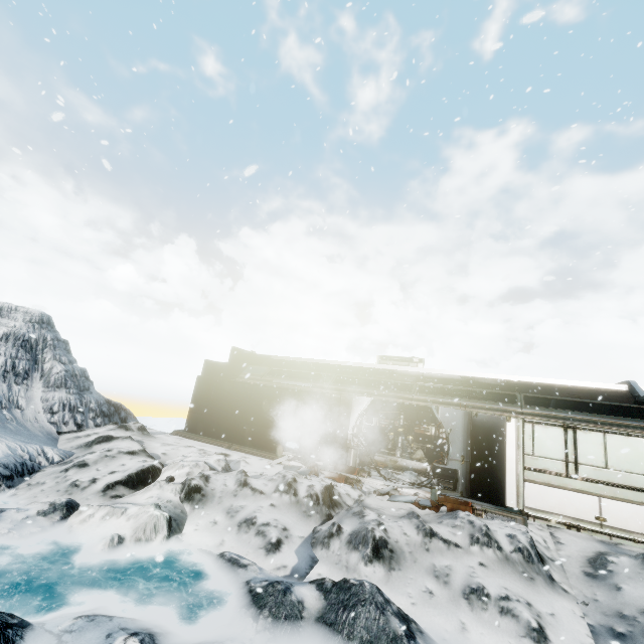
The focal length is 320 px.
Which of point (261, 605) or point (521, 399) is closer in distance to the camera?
point (261, 605)

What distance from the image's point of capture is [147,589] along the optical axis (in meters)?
5.79

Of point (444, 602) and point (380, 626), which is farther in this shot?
point (444, 602)

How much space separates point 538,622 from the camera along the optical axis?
18.0ft

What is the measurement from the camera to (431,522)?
8.13 metres

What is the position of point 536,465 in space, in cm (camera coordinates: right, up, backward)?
(658, -439, -986)

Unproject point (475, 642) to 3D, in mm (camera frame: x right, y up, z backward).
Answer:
(2495, -5210, -5234)

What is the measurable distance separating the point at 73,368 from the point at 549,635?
18.3 meters

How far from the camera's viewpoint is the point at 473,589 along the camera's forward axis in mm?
6012

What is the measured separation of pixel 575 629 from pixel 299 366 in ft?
43.0

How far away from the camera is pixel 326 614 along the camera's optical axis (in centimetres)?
520

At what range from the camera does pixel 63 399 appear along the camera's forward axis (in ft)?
44.0

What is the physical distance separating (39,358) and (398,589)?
53.1 feet

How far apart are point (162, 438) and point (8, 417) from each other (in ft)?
17.1

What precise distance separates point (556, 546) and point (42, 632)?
10595 mm

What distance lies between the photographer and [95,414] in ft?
46.6

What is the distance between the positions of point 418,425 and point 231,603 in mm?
15813

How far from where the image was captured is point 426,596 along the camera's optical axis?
602 centimetres

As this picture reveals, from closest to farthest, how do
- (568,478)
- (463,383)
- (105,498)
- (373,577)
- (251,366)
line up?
1. (373,577)
2. (105,498)
3. (568,478)
4. (463,383)
5. (251,366)

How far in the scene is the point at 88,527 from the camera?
22.8 feet

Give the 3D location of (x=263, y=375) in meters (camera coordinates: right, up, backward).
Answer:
(-2.88, -2.63, -15.76)

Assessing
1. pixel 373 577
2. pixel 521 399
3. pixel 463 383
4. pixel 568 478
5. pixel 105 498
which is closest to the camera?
pixel 373 577

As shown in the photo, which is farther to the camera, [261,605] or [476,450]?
[476,450]
